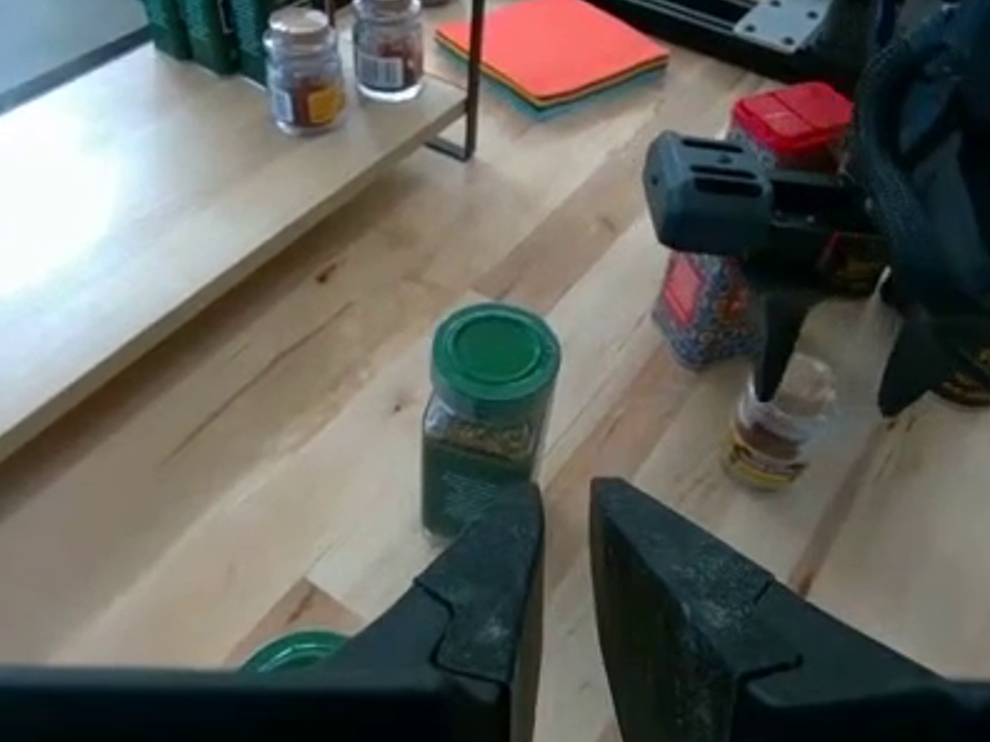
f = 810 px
Someone ordered these by distance from the lens, farthest first: the green lid @ x=493, y=348, then the green-lidded spice jar @ x=161, y=11. Is that correct or wrong?
wrong
Looking from the camera, on which side of the green lid @ x=493, y=348 would you find the green-lidded spice jar @ x=161, y=11, left or right?
left
Trimming one side off the image so that the green-lidded spice jar @ x=161, y=11 stays in, which side goes, the right or left?
right
Relative to the green-lidded spice jar @ x=161, y=11, does the green lid @ x=493, y=348 belong to the background or the foreground of the shot?
the foreground
Cropping away the upper part of the picture bit by bit, which of the green lid @ x=493, y=348 or the green-lidded spice jar @ x=161, y=11 is the last to remain?
the green lid
